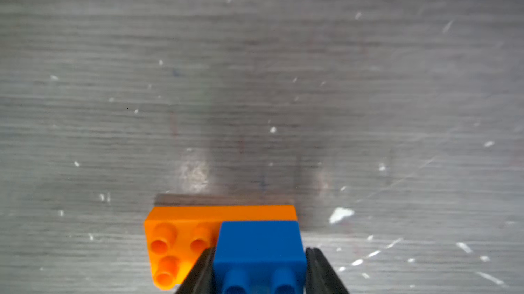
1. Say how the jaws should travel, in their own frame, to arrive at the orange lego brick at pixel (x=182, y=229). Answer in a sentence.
Go 37 millimetres to the left, 8 millimetres up and 7 millimetres forward.
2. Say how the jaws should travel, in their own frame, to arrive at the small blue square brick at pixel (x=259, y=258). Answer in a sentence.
Go 4 millimetres to the left, 11 millimetres up and 8 millimetres back.
